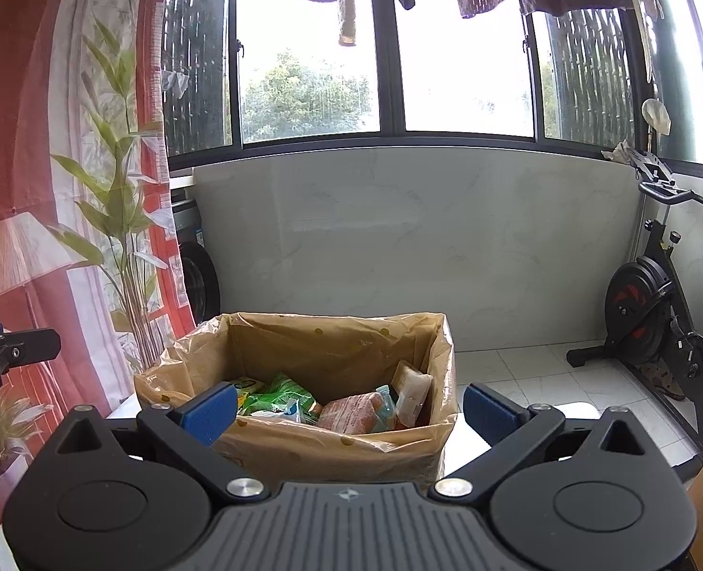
The camera is separated from the orange-brown packet at (351,410) by thirty-three centimetres.
Between the brown plastic bag at (331,449) and the pale cracker packet at (412,389), the more distant from the lens is the pale cracker packet.
Pixel (105,179) sits sixty centimetres from the camera.
Looking through the camera, pixel (273,52) is about one hundred thirty-eight centimetres away.
Comparing pixel (382,91) and pixel (177,257), the more distant object is pixel (382,91).
The camera is separated from pixel (552,122) by one hundred forty-four centimetres.
The depth at pixel (275,182) is one hundred forty-seven centimetres.
